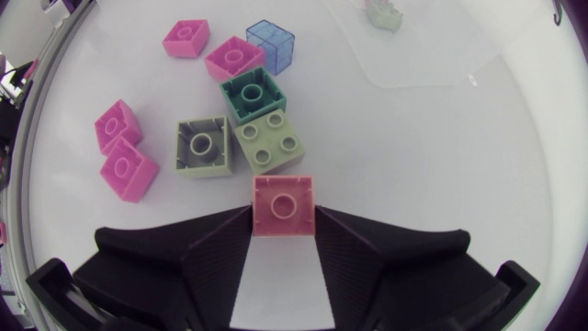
Kindly provide the distance between the loose bricks at (x=268, y=142) and the gripped brick at (x=283, y=204). Answer in millimeters. Tell me briefly.
Straight line: 44mm.
gripper aperture needed for the loose bricks? Answer in millimeters. Tell me briefly.
roughly 30mm
